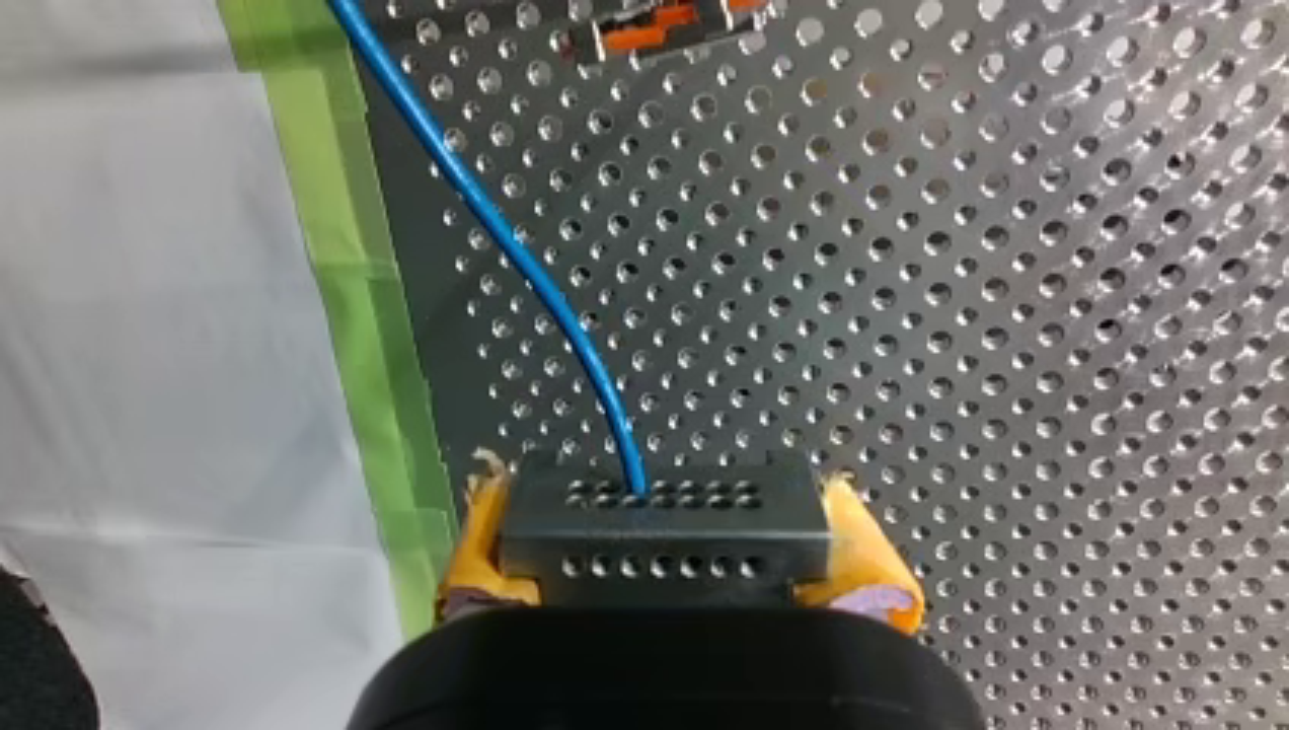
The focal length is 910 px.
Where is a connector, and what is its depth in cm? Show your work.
Position in the image: (664, 515)
Endpoints: (503, 528), (825, 532)
Size in pixels = √((825 - 503)² + (532 - 528)²) = 322 px
Actual size ≈ 4.2 cm
Depth = focal length × actual size / size in pixels = 910 × 4.2 / 322 = 11.9 cm
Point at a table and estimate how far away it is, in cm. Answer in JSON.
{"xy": [989, 305], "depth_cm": 34.9}
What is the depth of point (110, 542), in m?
0.53
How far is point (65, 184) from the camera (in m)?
0.41
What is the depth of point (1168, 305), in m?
0.34
